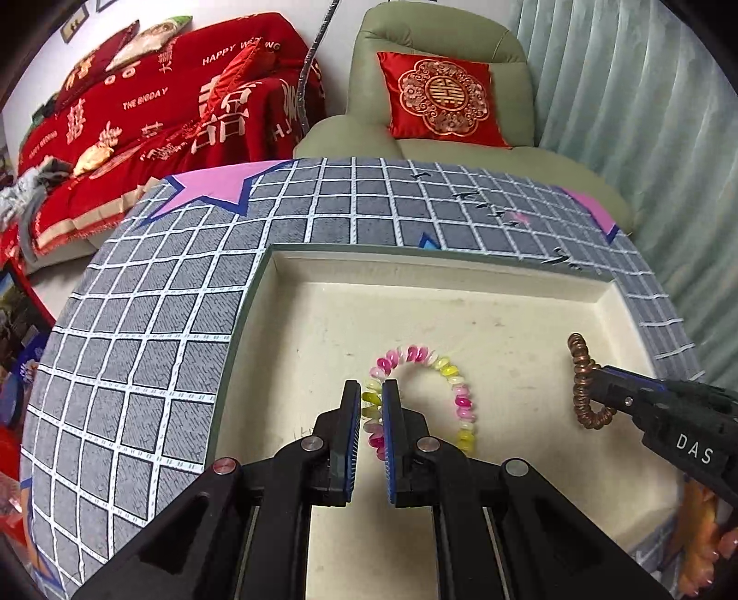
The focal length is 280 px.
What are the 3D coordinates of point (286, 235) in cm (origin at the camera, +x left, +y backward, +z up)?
(7.5, -23.3, 7.0)

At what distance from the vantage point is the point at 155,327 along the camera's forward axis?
0.168 meters

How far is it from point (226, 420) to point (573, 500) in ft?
0.650

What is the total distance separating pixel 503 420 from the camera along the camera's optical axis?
0.474ft

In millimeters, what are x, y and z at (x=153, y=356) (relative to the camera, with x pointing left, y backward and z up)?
(153, -154, -28)

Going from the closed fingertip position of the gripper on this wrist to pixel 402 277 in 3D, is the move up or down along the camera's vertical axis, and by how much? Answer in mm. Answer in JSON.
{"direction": "up", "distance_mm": 61}

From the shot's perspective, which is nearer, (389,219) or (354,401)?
(354,401)

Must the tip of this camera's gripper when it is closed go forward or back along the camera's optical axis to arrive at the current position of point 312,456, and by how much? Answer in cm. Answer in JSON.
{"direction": "back", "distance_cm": 5.6}

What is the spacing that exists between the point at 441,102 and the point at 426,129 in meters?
0.121

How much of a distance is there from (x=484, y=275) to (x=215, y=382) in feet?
0.632

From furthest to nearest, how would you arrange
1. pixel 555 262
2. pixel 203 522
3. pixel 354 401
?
1. pixel 555 262
2. pixel 354 401
3. pixel 203 522

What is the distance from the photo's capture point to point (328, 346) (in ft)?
0.553

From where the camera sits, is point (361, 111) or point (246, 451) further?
point (361, 111)

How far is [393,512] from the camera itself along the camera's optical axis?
11.3cm

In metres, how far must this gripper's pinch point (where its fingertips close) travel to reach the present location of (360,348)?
0.042

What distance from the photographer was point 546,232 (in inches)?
10.97

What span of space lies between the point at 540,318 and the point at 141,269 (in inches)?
13.95

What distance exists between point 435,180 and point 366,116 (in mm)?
732

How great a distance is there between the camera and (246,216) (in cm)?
25.1

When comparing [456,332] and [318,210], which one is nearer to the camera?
[456,332]

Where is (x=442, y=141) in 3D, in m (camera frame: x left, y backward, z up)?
(-0.214, -0.734, 0.531)

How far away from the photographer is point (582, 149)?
2.414ft

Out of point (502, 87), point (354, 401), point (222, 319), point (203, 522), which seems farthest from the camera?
point (502, 87)

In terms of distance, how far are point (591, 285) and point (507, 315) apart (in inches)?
3.76

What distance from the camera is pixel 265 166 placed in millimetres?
328

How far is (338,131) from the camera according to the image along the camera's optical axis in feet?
1.822

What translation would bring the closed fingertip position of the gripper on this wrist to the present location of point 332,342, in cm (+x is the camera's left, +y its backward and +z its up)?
(2.4, -4.0, 1.9)
